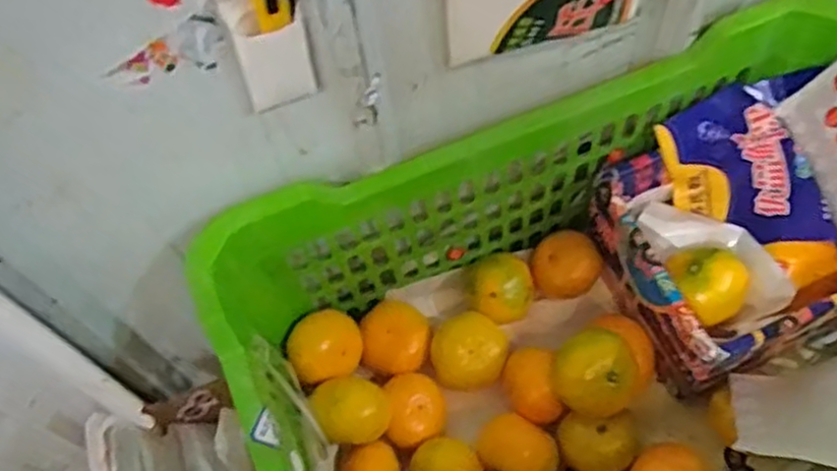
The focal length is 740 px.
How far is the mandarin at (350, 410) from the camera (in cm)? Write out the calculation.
Endpoints: (311, 409), (391, 409)
True size ≈ 5.8 cm
Size in the image = 391 − 311 = 80 px
Distance from the camera = focal length × true size / size in the image = 740 × 5.8 / 80 = 53.6 cm
